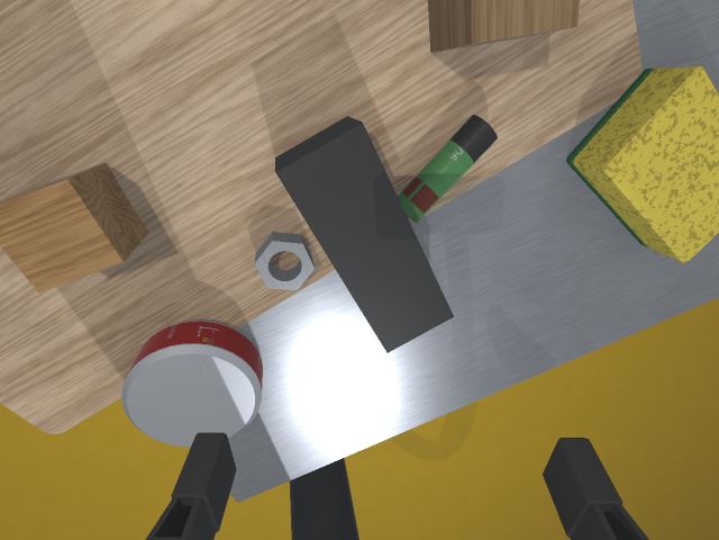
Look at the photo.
Query: How far away from the viewer does the sponge located at (x=658, y=160) sit, in centimeters?
Result: 23.8
Query: Taking depth into account, what's the distance between the spot at pixel (x=65, y=477) and the can located at (x=193, y=383), in centimeters?
Result: 116.2
Query: distance from camera to the nut located at (x=284, y=276), in centimeters?
Result: 25.3
Query: Please report the distance between the lens and the block located at (x=364, y=231). (in centimeters)
Result: 21.3
Query: Which of these is closer to the viewer: the cube located at (x=70, y=227) or the can located at (x=193, y=383)?
Result: cube
Query: Which is nearer to the camera, would you say: the battery located at (x=446, y=167) or the spot at pixel (x=65, y=477)?
Result: battery located at (x=446, y=167)
Query: Could you estimate how much farther the spot at pixel (x=676, y=324) is from the camera than the spot at pixel (x=63, y=477), in centimeters?
Result: 21.4
Query: So how far away from us is the spot at pixel (x=2, y=524) in this picture, in centimeters?
Result: 107.3
